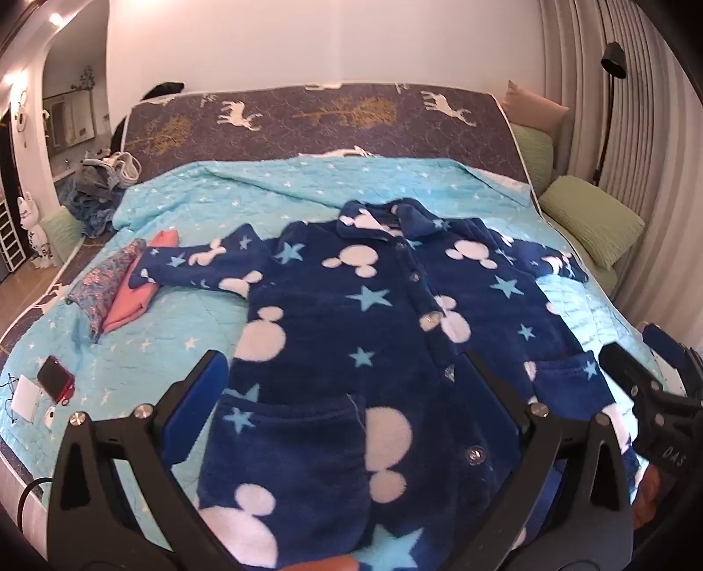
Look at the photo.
Question: Would you say pixel 211,128 or pixel 500,266 is farther from the camera?
Answer: Pixel 211,128.

Question: How far is pixel 474,95 from pixel 430,106?
Answer: Roughly 0.298 metres.

Question: How far is pixel 474,95 from me, looking through this camera?
Answer: Roughly 1.002 metres.

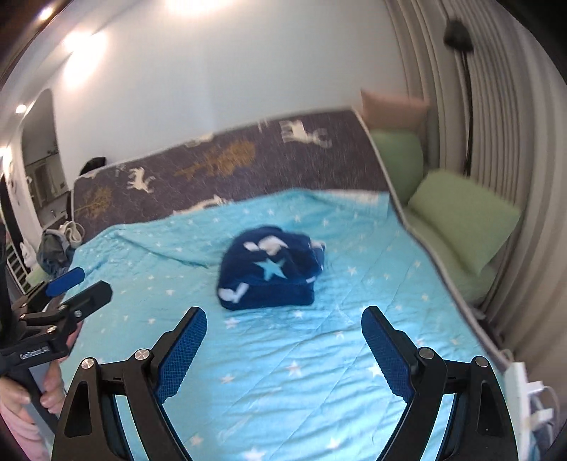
Question: Would you say pixel 337,250 or pixel 288,150 is farther from the camera?
Answer: Pixel 288,150.

Question: How far is pixel 123,175 from pixel 337,250?
Answer: Roughly 1.287 metres.

Question: How far is pixel 417,212 from me, looking through this camera?
Answer: Roughly 0.884 metres.

